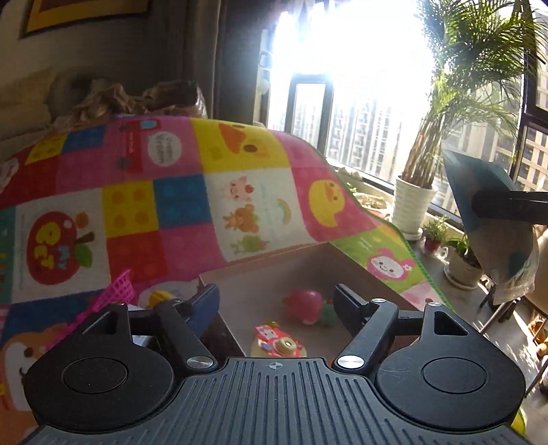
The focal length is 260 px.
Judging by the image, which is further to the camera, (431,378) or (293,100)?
(293,100)

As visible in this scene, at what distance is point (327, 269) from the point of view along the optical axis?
1.255ft

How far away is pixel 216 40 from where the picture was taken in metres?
0.638

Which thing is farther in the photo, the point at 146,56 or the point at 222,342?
the point at 146,56

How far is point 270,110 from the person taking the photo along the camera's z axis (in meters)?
3.534

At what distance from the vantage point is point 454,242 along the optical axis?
1.339 m

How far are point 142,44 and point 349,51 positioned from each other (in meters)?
2.091

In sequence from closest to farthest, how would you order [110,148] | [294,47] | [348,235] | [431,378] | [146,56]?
[431,378] < [110,148] < [348,235] < [146,56] < [294,47]

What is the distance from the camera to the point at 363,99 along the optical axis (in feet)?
7.277

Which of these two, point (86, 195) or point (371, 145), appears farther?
point (371, 145)

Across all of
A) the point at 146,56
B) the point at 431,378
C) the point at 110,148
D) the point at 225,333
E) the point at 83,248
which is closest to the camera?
the point at 431,378

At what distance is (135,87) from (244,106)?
564mm

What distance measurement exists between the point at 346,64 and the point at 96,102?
2.494 metres

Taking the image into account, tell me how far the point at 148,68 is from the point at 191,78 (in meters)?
0.517

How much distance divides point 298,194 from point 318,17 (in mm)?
2763

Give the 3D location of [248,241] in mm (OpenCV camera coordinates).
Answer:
(-50, 30, 487)

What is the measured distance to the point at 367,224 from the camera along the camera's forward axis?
0.631 metres

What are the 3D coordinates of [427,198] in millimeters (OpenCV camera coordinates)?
(1025, -184, 1491)

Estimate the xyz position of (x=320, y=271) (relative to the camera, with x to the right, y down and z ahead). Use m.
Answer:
(0.072, 0.071, 0.392)

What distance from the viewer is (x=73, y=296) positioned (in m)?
0.285

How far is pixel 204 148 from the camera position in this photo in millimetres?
502

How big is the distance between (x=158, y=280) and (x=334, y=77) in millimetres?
2742

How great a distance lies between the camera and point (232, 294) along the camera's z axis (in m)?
0.318
